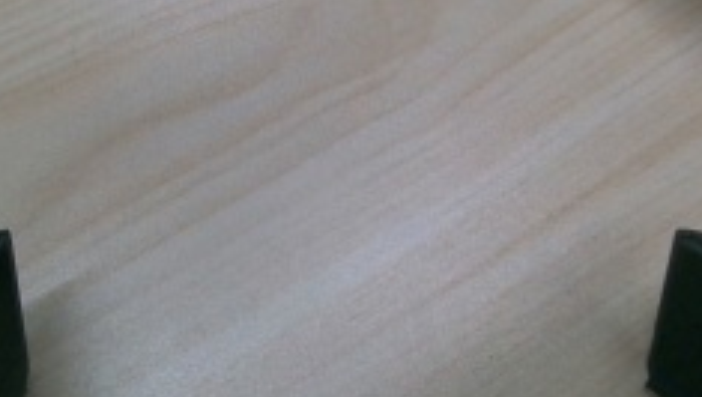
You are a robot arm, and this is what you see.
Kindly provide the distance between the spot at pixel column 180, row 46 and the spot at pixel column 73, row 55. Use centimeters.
2.2 cm
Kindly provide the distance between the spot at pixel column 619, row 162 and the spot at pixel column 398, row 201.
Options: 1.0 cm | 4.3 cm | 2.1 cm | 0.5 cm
4.3 cm
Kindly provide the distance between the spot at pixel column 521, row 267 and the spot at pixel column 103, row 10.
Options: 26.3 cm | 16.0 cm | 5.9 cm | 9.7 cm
9.7 cm
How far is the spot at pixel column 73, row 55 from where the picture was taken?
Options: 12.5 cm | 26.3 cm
12.5 cm
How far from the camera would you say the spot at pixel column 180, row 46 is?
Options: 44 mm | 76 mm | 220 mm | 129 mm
129 mm
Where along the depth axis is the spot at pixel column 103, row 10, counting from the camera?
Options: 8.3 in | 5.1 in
5.1 in
